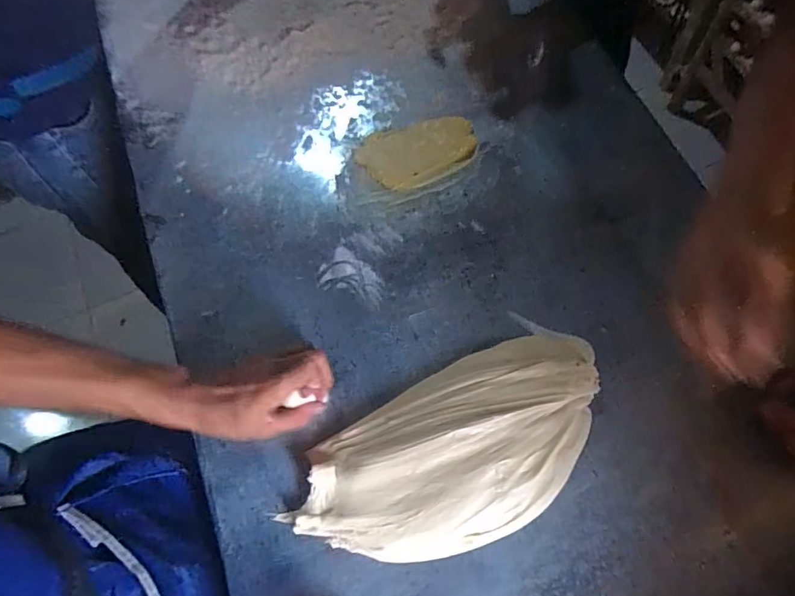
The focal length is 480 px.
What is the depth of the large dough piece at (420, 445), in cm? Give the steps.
Edge pixels: (292, 531), (592, 347)
Real span ≈ 33.0 cm
Span in pixels = sqrt((592 - 292)^2 + (531 - 347)^2) = 352 px
Depth = focal length * real span / span in pixels = 480 * 33.0 / 352 = 45.0 cm
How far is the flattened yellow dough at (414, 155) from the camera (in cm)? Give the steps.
Edge pixels: (354, 165), (476, 135)
Real span ≈ 15.2 cm
Span in pixels = sqrt((476 - 354)^2 + (165 - 135)^2) = 126 px
Depth = focal length * real span / span in pixels = 480 * 15.2 / 126 = 57.9 cm
